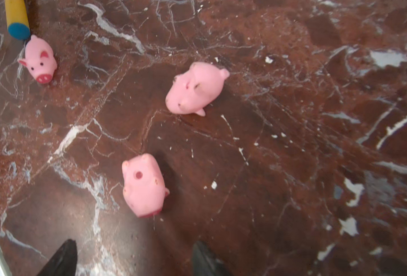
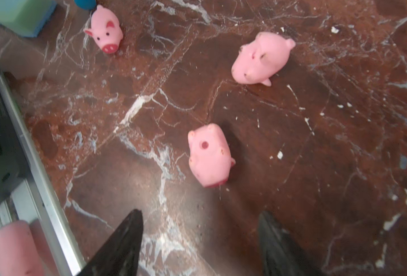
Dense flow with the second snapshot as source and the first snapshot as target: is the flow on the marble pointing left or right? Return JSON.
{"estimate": "left"}
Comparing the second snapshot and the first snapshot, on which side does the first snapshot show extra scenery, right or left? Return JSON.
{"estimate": "right"}
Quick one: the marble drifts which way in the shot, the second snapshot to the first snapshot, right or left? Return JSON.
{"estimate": "left"}
